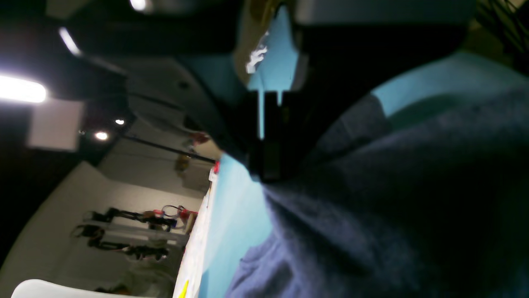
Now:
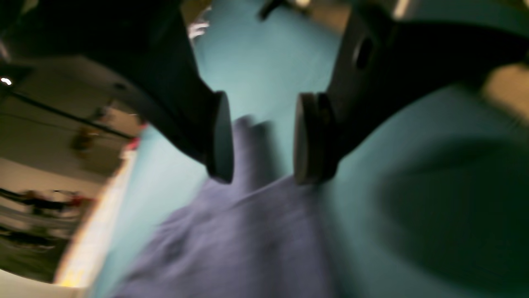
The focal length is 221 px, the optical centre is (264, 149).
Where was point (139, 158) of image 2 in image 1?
[220, 182]
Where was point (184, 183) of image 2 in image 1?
[256, 217]
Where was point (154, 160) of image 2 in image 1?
[232, 186]
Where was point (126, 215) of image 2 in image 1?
[215, 236]
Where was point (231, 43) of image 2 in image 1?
[288, 67]
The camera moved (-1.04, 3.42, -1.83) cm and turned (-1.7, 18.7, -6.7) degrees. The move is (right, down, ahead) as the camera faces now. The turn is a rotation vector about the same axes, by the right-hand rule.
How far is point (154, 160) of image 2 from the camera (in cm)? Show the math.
Match in image 1: (232, 186)
Lens distortion: small
Without the rotation = (232, 186) rotated by (1.7, -18.7, 6.7) degrees = (148, 174)
Disparity in y = 174 - 160 = 14 px
Pixels from centre = 174 - 149 = 25 px
Depth = (focal length * move down - pixels from centre * move ahead) / disparity = (221 * 3.42 - 25 * (-1.83)) / 14 = (755.82 - (-45.75)) / 14 = 801.57 / 14 = 57.3 cm
